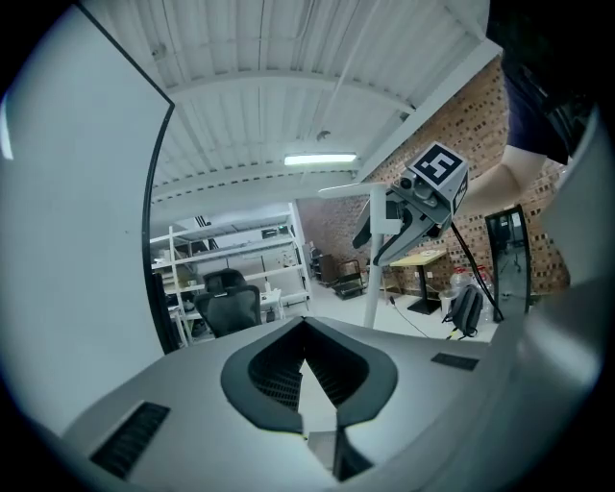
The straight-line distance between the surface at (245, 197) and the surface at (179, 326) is 2.50 metres.
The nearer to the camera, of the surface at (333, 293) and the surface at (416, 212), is the surface at (416, 212).
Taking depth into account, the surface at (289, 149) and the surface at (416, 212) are 2.54 metres apart.
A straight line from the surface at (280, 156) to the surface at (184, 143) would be 1.52 metres long.
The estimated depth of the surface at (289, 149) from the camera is 2.20 metres.
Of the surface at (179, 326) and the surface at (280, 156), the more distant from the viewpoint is the surface at (280, 156).
